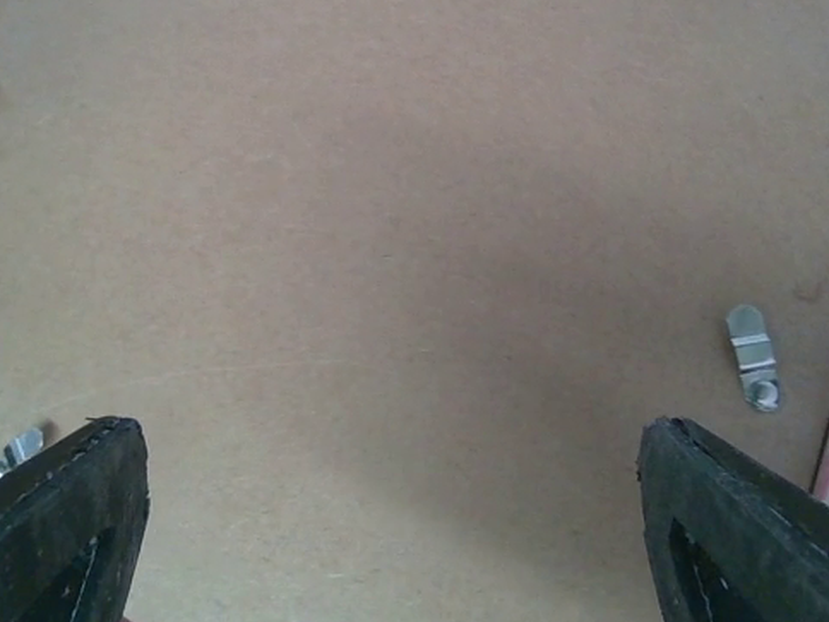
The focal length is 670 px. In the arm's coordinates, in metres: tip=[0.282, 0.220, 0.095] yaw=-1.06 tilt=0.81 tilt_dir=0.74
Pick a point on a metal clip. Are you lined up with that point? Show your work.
Metal clip: at (747, 324)
Going straight down, the gripper lands at: (467, 454)
Error right in the image ≈ 0.069 m
Error up in the image ≈ 0.030 m
Image right, in the arm's axes = (cos(yaw), sin(yaw)) = (cos(-1.06), sin(-1.06)) = (0.489, -0.872)
Image up, in the arm's axes = (-sin(yaw), cos(yaw)) = (0.872, 0.489)
Move = error right × image right + error up × image up = 0.069 × (0.489, -0.872) + 0.030 × (0.872, 0.489) = (0.060, -0.045) m
New position = tip + move = (0.282, 0.220) + (0.060, -0.045) = (0.342, 0.175) m
Length of the move = √(0.060² + (-0.045)²) = 0.075 m
Lined up (within 0.02 m)? 0.075 ≥ 0.02, so no
